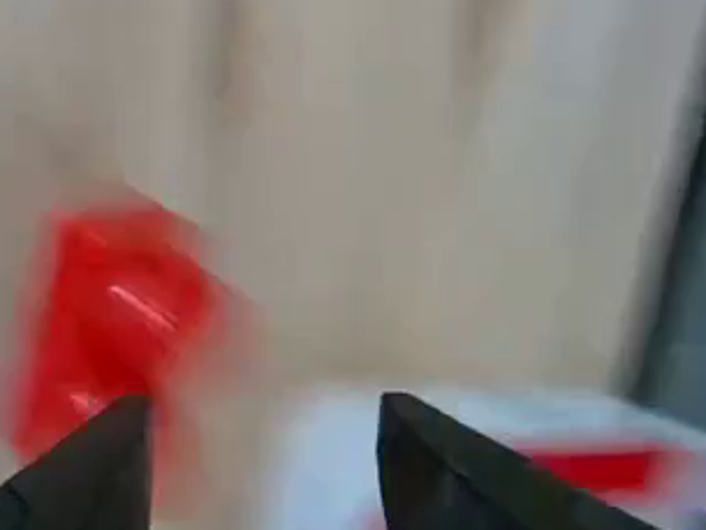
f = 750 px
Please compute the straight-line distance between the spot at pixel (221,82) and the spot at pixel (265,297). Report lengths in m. 0.080m
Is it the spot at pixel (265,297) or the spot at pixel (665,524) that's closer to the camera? the spot at pixel (265,297)
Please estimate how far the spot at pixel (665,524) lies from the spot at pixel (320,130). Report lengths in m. 0.239m
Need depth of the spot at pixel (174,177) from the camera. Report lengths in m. 0.253m
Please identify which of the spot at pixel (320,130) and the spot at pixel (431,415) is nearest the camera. the spot at pixel (431,415)
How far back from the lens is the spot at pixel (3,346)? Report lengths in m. 0.235m
